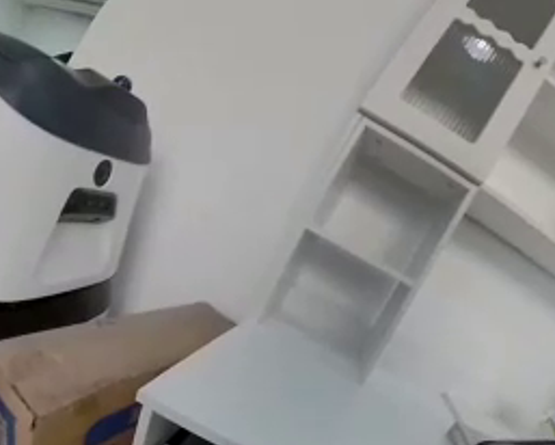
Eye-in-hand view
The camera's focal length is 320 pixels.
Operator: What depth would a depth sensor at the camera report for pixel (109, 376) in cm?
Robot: 48.7 cm
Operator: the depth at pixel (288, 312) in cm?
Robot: 95.5 cm
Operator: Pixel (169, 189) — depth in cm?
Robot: 108.7 cm
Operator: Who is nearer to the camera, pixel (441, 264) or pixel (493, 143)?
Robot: pixel (493, 143)
